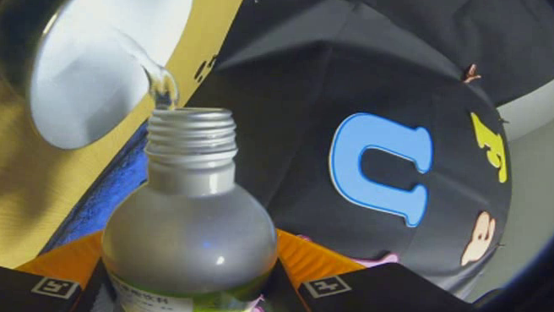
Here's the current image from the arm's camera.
Which is nearer to us in this shot, the surface at column 89, row 171 or the surface at column 22, row 219? Reply in plain English. -> Of the surface at column 22, row 219 and the surface at column 89, row 171, the one nearer the lens is the surface at column 22, row 219.
Which is nearer to us in this shot, the surface at column 230, row 44 or the surface at column 73, row 222? Reply in plain English. -> Of the surface at column 73, row 222 and the surface at column 230, row 44, the one nearer the lens is the surface at column 73, row 222.
Which is nearer to us in this shot, the surface at column 347, row 207 or the surface at column 154, row 288? Reply in plain English. -> Of the surface at column 154, row 288 and the surface at column 347, row 207, the one nearer the lens is the surface at column 154, row 288.
What's the spatial distance between the surface at column 73, row 222 and the surface at column 154, row 288? Reply in plain English. -> The real-world distance between the surface at column 73, row 222 and the surface at column 154, row 288 is approximately 11.1 inches.
Could you estimate how far the surface at column 309, row 166 is from the camera? Reply in plain English. -> The surface at column 309, row 166 sits 21.8 inches from the camera.
